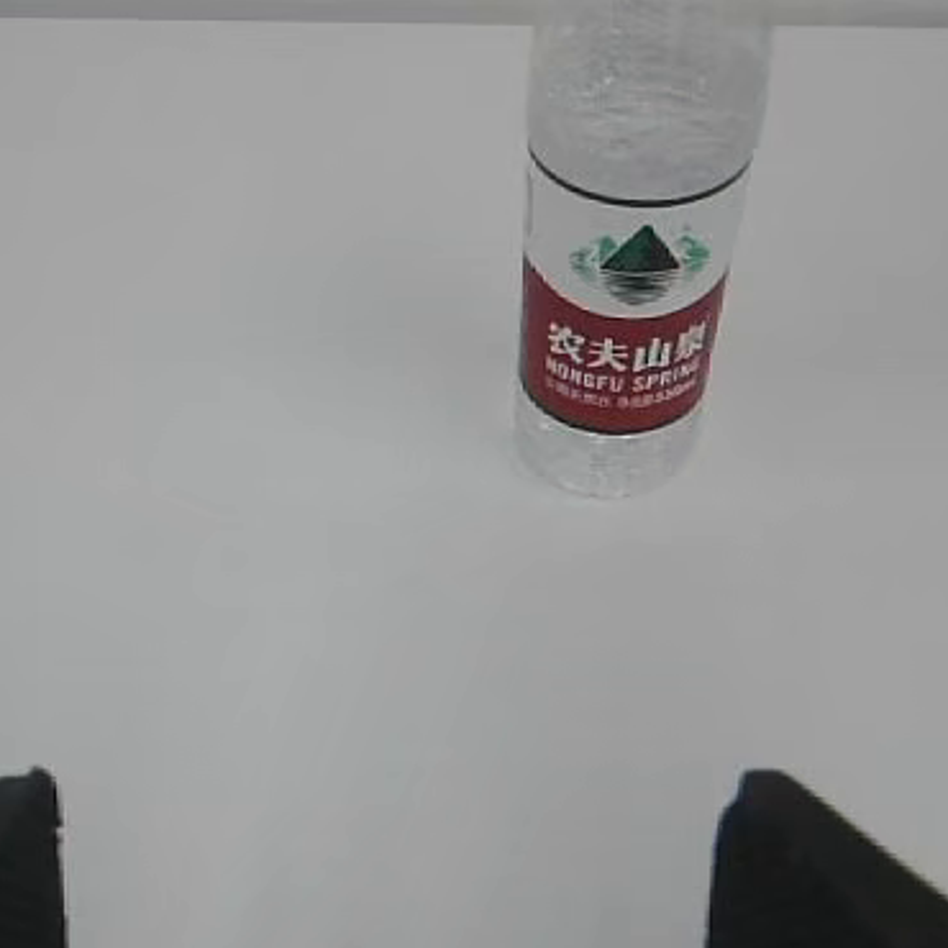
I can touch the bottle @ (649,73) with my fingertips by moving 74 mm to the right, 51 mm up and 240 mm forward.
